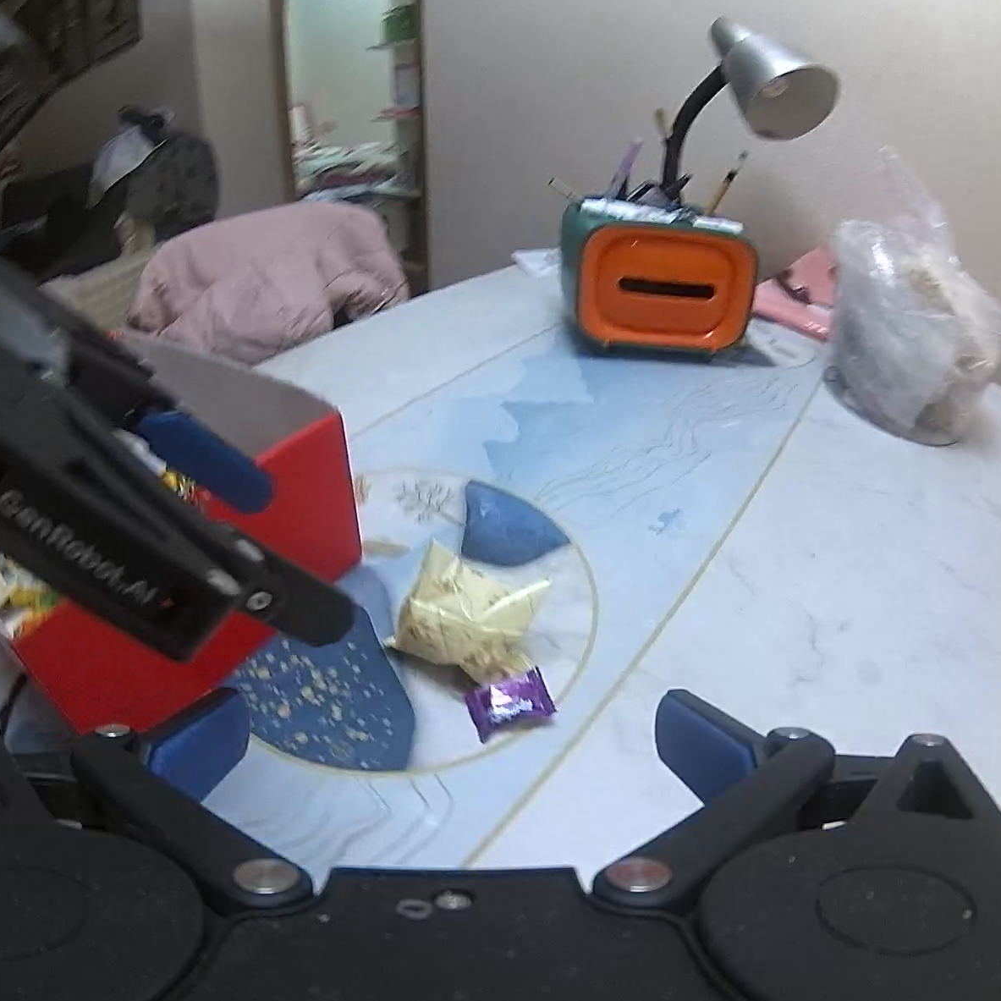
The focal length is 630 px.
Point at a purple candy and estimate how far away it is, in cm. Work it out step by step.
Position in the image: (521, 698)
Endpoints: (472, 718), (546, 689)
Span in the image = sqrt((546 - 472)^2 + (718 - 689)^2) = 79 px
Physical span: about 4.0 cm
Depth = focal length * physical span / span in the image = 630 * 4.0 / 79 = 31.9 cm
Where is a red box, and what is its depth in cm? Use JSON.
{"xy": [89, 668], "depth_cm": 24.6}
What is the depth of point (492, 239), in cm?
121.0
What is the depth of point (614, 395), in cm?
55.4
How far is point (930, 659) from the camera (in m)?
0.317
